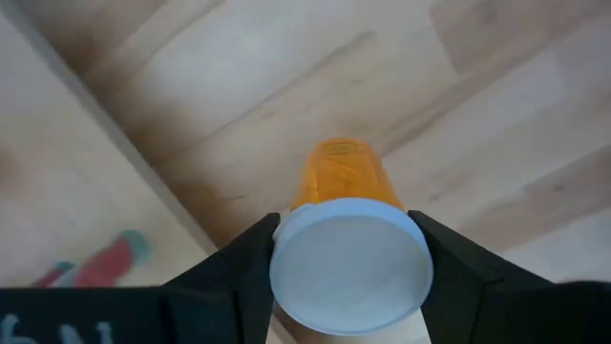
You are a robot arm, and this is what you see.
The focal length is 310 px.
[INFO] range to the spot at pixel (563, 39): 17.5 centimeters
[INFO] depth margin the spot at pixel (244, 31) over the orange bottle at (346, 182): 9.2 centimeters
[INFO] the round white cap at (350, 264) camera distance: 8.3 centimeters
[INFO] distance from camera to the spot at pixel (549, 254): 22.2 centimeters
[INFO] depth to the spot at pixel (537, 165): 20.1 centimeters
